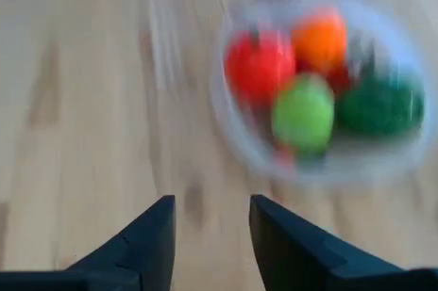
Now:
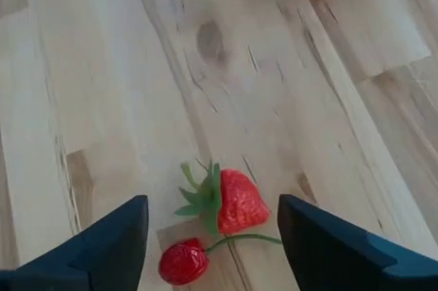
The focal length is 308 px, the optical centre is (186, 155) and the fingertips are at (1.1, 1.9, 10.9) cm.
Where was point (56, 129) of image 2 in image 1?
[55, 236]
